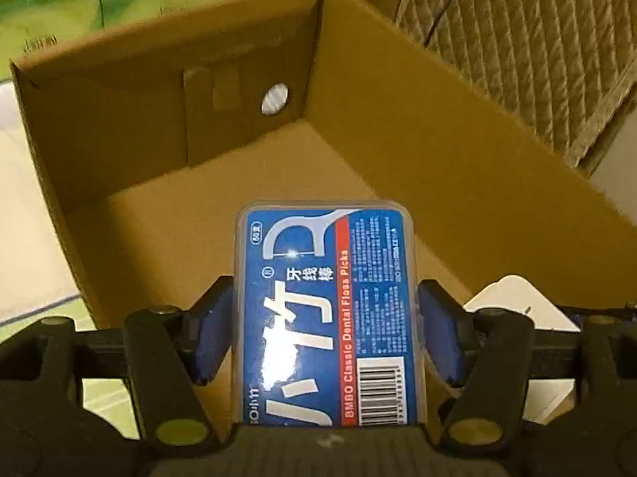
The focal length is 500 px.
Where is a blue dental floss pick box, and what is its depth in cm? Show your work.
Position in the image: (327, 349)
Edge pixels: (237, 314), (417, 314)
Apparent size = 417 − 237 = 180 px
Actual size ≈ 4.9 cm
Depth = focal length × actual size / apparent size = 500 × 4.9 / 180 = 13.6 cm
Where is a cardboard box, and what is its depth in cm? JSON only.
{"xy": [152, 140], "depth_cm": 32.0}
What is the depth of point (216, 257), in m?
0.31
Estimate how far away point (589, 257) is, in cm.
23.2
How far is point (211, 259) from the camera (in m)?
0.31
